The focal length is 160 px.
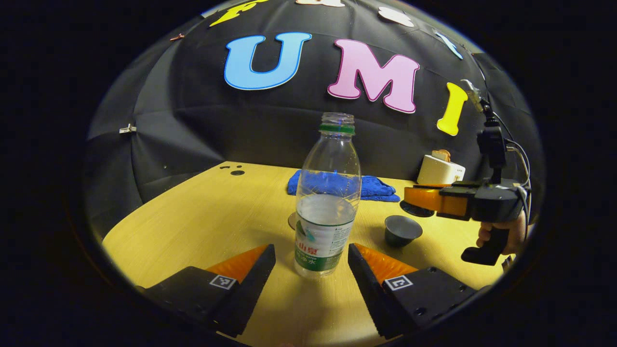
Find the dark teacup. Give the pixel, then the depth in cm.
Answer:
(402, 231), 24.7 cm

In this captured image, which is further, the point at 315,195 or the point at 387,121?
the point at 387,121

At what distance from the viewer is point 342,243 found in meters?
0.149

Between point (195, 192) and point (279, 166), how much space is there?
33.6 cm

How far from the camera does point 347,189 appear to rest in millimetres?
124

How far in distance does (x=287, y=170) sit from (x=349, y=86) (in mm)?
415

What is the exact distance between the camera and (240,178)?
46.7 cm

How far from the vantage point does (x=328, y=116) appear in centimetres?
11.4

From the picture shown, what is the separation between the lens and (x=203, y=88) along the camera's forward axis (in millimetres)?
400

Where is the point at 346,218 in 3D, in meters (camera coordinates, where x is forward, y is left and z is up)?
(0.132, -0.034, -0.043)

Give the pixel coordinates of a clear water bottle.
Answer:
(328,203)

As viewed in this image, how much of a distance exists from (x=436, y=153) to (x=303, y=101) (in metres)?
0.643

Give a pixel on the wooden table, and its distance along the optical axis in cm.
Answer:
(192, 231), 21.1 cm

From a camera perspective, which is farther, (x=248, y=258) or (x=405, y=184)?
(x=405, y=184)

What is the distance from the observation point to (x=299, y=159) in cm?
58.2

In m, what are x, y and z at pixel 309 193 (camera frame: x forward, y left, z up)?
(0.131, 0.000, -0.018)

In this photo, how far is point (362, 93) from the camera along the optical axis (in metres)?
0.446

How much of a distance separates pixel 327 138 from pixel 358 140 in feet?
1.545

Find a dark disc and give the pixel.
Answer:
(415, 210)

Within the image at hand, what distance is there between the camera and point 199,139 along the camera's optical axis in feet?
1.653
